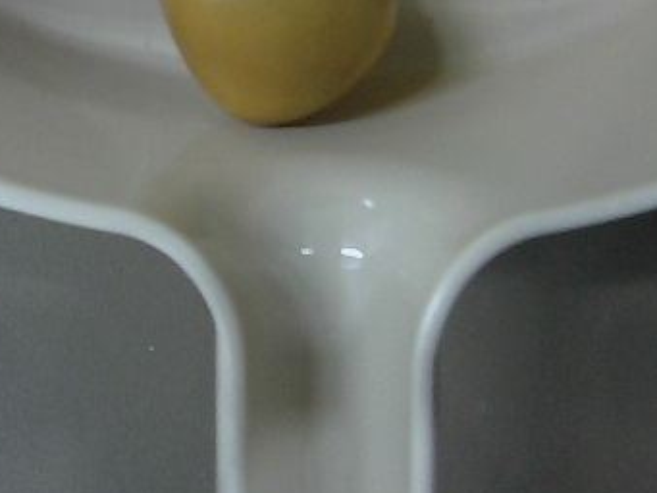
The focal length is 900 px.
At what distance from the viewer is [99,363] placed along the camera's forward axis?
0.174 m

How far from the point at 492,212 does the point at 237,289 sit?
40mm

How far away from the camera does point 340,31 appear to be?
0.454ft

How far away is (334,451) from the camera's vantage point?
0.142 meters

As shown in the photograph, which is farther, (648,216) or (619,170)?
(648,216)

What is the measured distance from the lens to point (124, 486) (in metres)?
0.181

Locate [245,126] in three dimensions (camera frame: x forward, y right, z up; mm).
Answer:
(153, -14, 21)

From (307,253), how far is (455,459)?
65mm

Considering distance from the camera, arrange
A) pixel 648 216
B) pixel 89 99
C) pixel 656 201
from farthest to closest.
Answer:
1. pixel 648 216
2. pixel 89 99
3. pixel 656 201

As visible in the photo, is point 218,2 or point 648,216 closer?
point 218,2

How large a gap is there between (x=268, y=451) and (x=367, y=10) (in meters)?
0.070

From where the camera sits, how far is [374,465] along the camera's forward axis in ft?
0.468

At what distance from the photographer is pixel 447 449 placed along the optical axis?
182mm

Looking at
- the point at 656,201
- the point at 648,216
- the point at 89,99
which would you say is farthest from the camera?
the point at 648,216

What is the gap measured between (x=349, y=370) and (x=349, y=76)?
0.047 m

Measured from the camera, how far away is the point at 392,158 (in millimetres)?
147

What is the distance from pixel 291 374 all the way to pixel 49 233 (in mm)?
60

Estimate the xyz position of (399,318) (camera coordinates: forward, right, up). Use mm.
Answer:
(140, 11, -11)

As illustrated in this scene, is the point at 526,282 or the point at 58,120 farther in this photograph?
the point at 526,282

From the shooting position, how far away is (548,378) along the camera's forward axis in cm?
18.0

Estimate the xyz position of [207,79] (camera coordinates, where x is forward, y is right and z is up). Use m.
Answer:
(0.145, -0.020, 0.027)

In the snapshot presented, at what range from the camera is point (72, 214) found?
0.426 ft
